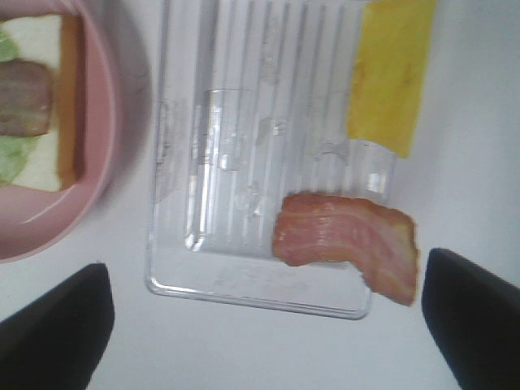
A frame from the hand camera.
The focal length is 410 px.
Does the plate seen at column 36, row 218 lie closer than 100 millimetres to the tips of the claw?

nope

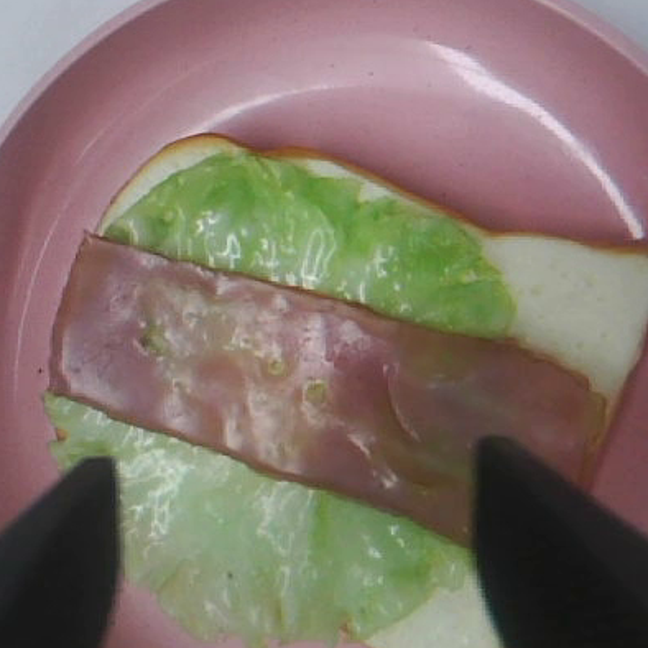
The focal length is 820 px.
Does the plate seen at column 433, row 69 lie closer than 80 millimetres to the tips of the claw?

nope

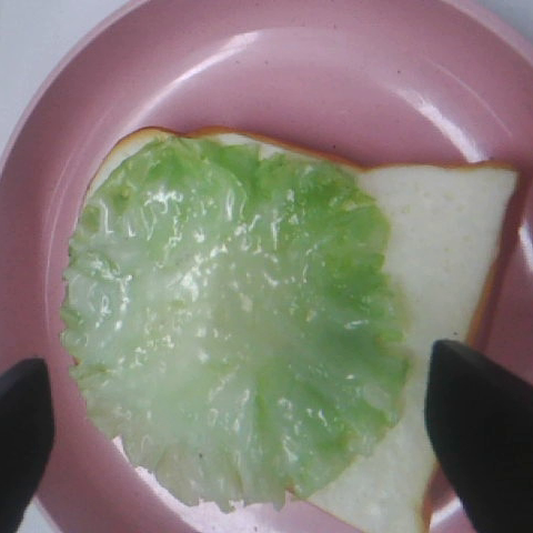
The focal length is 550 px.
Does the plate seen at column 373, row 82 lie closer than 40 millimetres to the tips of the claw?

nope

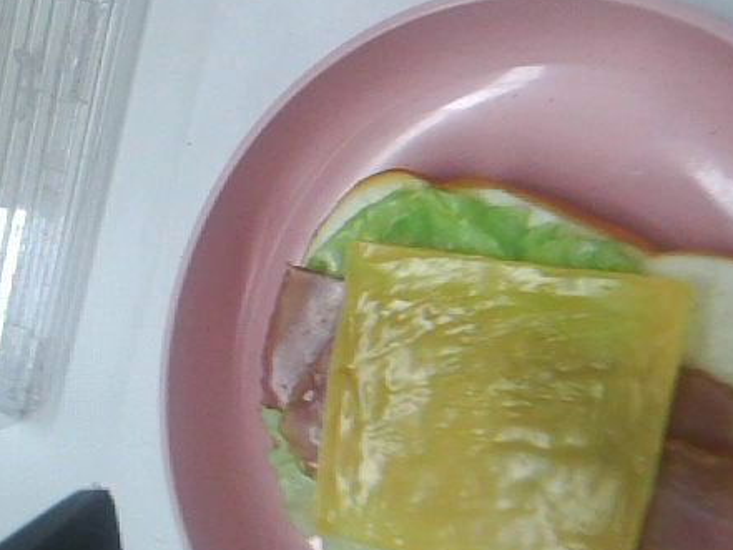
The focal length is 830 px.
Does the plate seen at column 605, row 100 lie closer than 200 millimetres to the tips of the claw?

yep

